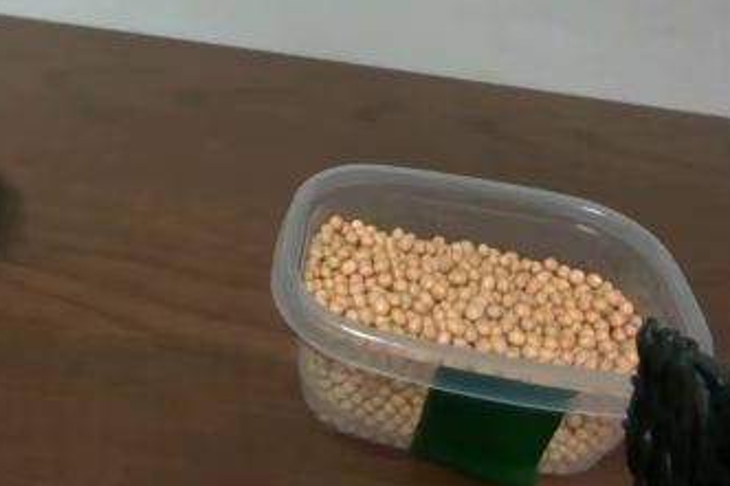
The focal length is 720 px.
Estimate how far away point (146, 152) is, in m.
0.474
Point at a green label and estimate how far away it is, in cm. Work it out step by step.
Pixel: (482, 436)
Edges: (428, 401), (546, 443)
Size in the image = √((546 - 428)² + (443 - 401)²) = 125 px
True size ≈ 4.5 cm
Depth = focal length × true size / size in the image = 720 × 4.5 / 125 = 25.9 cm
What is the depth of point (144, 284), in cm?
36.4
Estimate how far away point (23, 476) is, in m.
0.270
